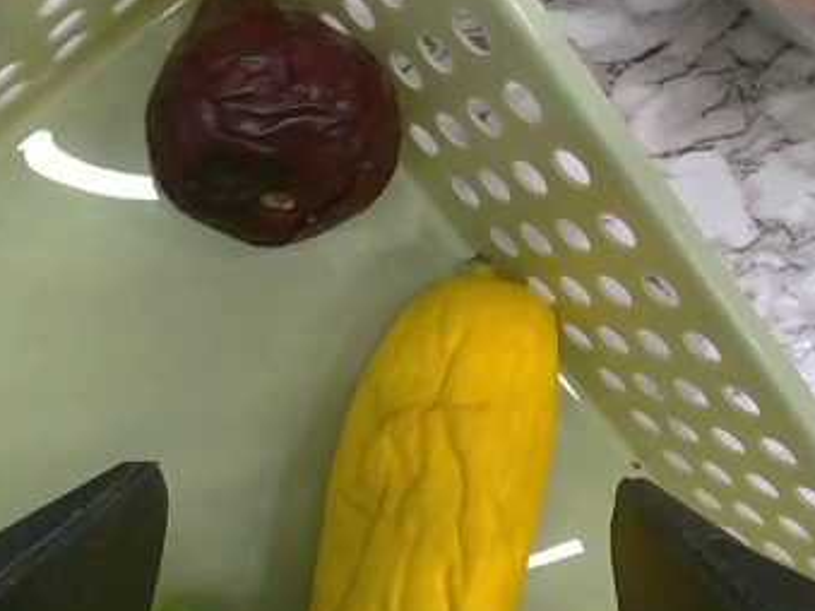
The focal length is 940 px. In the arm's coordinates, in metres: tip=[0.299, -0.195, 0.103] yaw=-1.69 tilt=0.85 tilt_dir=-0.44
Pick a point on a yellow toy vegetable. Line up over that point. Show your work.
Yellow toy vegetable: pixel (438, 496)
Going straight down, the gripper lands at: (277, 436)
Gap right in the picture ~ 0.026 m
Gap up in the picture ~ -0.009 m
Picture right, in the arm's axes = (cos(yaw), sin(yaw)) = (cos(-1.69), sin(-1.69)) = (-0.119, -0.993)
Picture up, in the arm's axes = (-sin(yaw), cos(yaw)) = (0.993, -0.119)
Move = gap right * picture right + gap up * picture up = 0.026 * (-0.119, -0.993) + (-0.009) * (0.993, -0.119) = (-0.012, -0.025) m
Target = tip + move = (0.299, -0.195) + (-0.012, -0.025) = (0.287, -0.220) m
Distance to move = sqrt((-0.012)**2 + (-0.025)**2) = 0.028 m
Lined up before moving (within 0.02 m)? 0.028 >= 0.02, so no
